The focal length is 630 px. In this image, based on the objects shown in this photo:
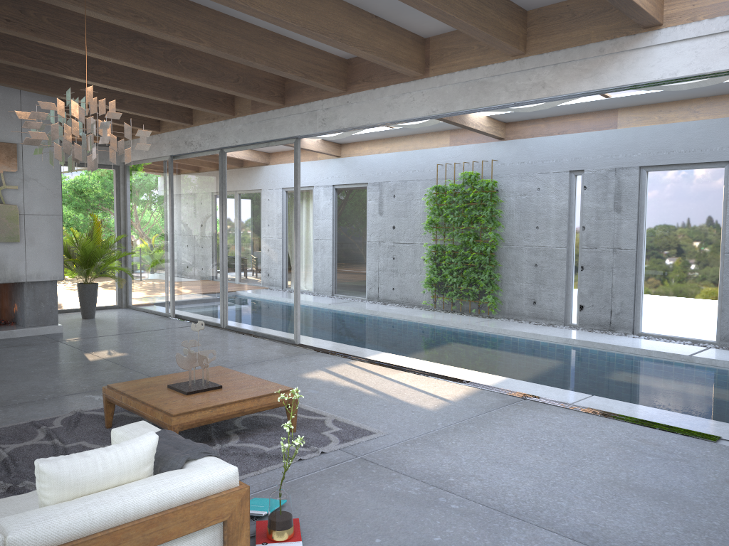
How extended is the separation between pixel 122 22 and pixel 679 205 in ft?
24.5

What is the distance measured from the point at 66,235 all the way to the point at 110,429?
24.4ft

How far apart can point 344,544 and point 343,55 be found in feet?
18.1

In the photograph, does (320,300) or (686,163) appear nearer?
(686,163)

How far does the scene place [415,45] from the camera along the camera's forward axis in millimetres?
6340

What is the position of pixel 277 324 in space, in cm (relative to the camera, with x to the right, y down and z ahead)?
(-121, 72, 875)

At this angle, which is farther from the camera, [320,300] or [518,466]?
[320,300]

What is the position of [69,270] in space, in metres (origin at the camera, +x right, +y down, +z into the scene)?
(-5.17, -0.04, 11.06)

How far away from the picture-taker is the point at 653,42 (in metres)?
4.84

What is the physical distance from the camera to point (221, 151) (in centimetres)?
956

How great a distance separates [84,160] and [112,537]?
8.15 ft

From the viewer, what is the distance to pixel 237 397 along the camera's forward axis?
4561 mm

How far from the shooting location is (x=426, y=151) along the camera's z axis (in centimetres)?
1202

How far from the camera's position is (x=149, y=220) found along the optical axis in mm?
11196

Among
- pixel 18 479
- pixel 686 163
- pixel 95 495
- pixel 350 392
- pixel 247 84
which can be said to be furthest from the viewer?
pixel 686 163

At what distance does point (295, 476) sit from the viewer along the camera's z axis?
4.01 meters

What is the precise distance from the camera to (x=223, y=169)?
9525 millimetres

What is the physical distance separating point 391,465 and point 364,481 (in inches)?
12.8

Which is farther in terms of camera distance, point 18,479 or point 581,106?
point 581,106

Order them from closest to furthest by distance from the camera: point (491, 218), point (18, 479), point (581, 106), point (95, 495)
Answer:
point (95, 495), point (18, 479), point (581, 106), point (491, 218)

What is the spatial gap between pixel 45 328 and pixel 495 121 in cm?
773

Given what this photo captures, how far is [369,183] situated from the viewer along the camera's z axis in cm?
1315

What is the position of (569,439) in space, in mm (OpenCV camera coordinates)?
(1552, 1256, 4771)
